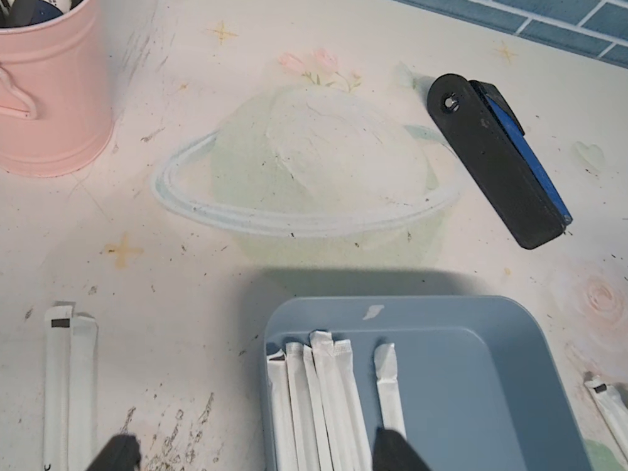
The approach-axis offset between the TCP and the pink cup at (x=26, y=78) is 0.16 m.
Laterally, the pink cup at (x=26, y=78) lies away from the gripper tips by 0.12 m left.
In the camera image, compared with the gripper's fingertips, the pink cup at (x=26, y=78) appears higher.
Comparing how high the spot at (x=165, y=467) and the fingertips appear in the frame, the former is lower.
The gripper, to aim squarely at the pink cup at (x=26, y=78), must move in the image up.
